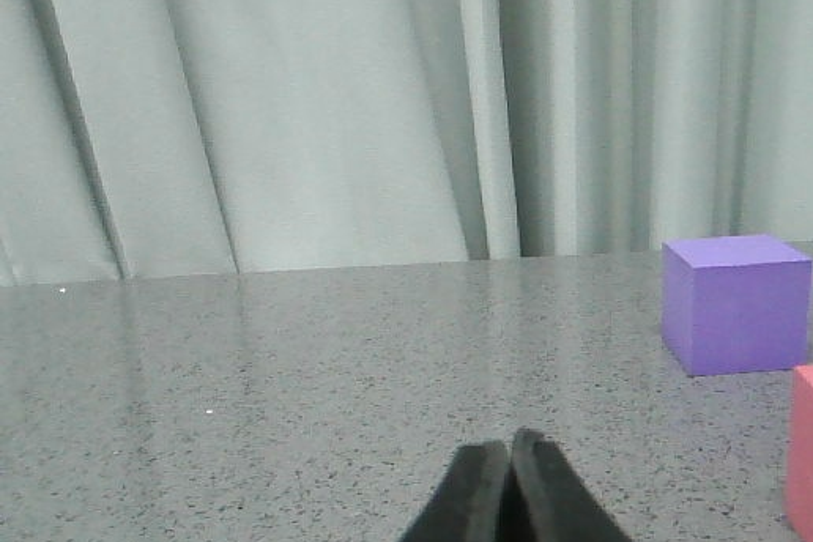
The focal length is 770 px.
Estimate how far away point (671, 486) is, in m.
0.308
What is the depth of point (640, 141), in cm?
65.9
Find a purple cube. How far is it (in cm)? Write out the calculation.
Pixel: (736, 290)
Opposite edges: (664, 304), (809, 304)
Size in the image = 809 − 664 = 145 px
Real size ≈ 7.8 cm
Depth = focal length × real size ÷ size in the image = 770 × 7.8 ÷ 145 = 41.4 cm
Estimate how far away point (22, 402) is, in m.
0.427
